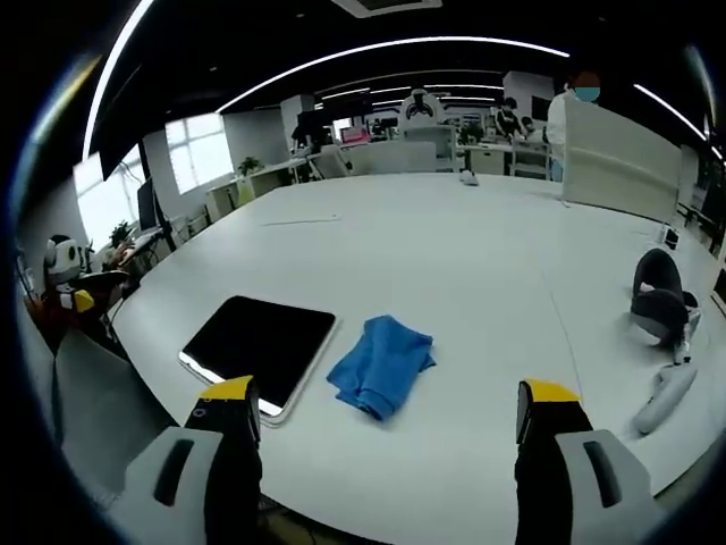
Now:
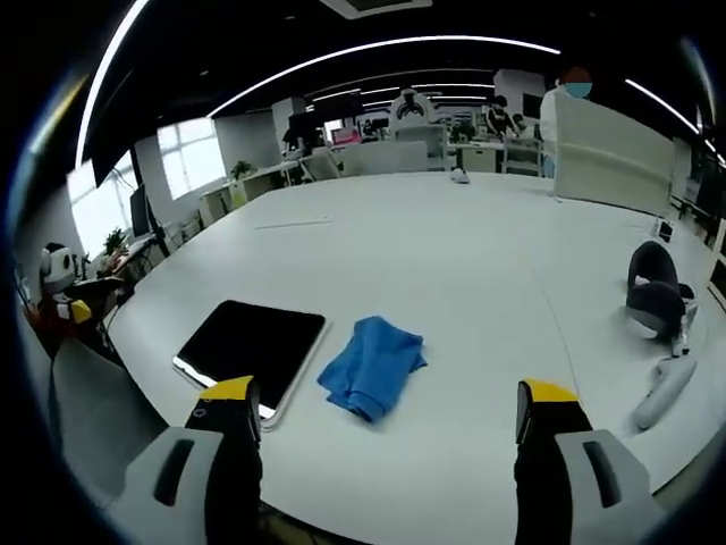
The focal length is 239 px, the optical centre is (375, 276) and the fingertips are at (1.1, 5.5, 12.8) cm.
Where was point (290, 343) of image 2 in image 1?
[299, 340]
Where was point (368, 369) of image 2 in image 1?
[378, 368]
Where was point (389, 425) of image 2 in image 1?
[398, 423]
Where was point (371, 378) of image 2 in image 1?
[381, 377]
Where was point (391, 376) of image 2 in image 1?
[401, 375]
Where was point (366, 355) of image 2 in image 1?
[376, 354]
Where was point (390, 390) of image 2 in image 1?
[399, 388]
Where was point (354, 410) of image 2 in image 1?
[364, 408]
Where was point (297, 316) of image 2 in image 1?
[307, 313]
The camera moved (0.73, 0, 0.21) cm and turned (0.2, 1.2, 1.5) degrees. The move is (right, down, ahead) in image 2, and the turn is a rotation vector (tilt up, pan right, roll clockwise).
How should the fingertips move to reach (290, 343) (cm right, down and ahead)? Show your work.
Same point in image 1: (299, 340)
Lens distortion: small
Corrected for the turn = (299, 340) rotated by (-0.2, -1.2, -1.5) degrees = (295, 343)
Shift in x = 295 - 290 = 5 px, too small to triangulate
Estimated depth: about 27.2 cm
Right of the camera: about -10.4 cm
Down from the camera: about 8.2 cm
Offset = (right, down, depth) - fingertips = (-10.4, 8.2, 27.2) - (1.1, 5.5, 12.8) = (-11.5, 2.7, 14.4) cm
Between the fingers? no
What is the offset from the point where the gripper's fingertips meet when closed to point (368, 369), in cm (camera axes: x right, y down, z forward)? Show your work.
Same point in image 1: (378, 368)
Lens distortion: small
Corrected for the turn = (378, 368) rotated by (-0.2, -1.2, -1.5) degrees = (375, 369)
Shift in x = 375 - 368 = 7 px, too small to triangulate
Estimated depth: about 20.7 cm
Right of the camera: about -0.7 cm
Down from the camera: about 8.5 cm
Offset = (right, down, depth) - fingertips = (-0.7, 8.5, 20.7) - (1.1, 5.5, 12.8) = (-1.8, 3.0, 7.9) cm
Between the fingers? no
